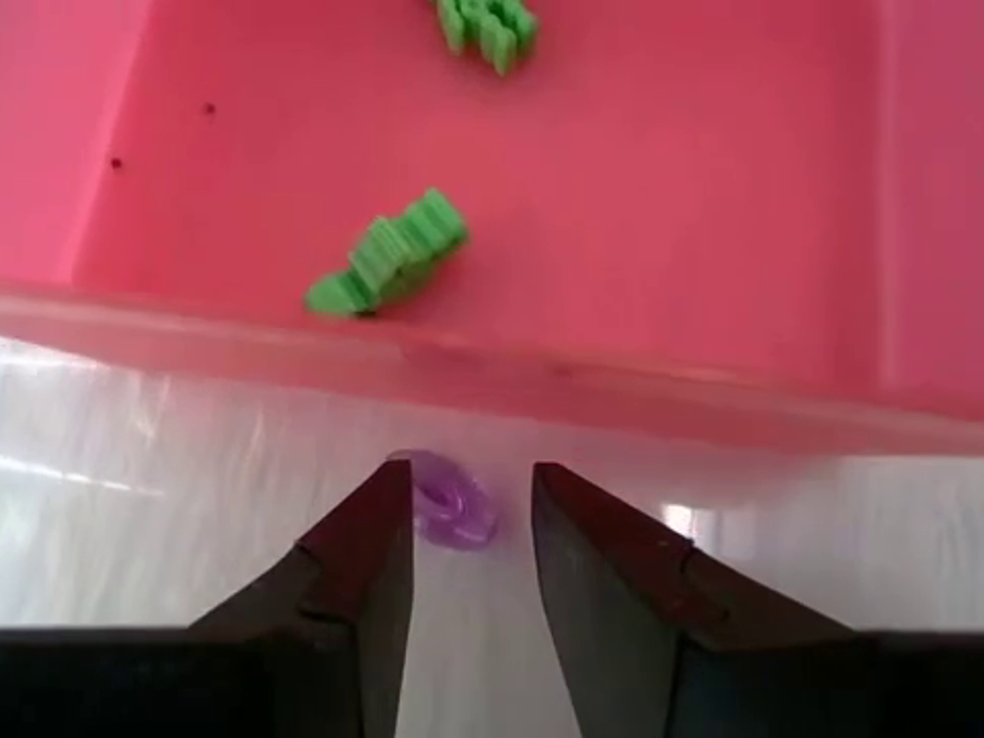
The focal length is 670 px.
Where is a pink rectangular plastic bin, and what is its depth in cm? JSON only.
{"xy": [751, 181], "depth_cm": 13.4}
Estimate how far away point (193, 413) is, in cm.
13.6
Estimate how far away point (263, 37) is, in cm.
15.2
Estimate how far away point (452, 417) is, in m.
0.129
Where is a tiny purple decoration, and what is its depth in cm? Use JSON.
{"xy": [456, 515], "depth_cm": 12.4}
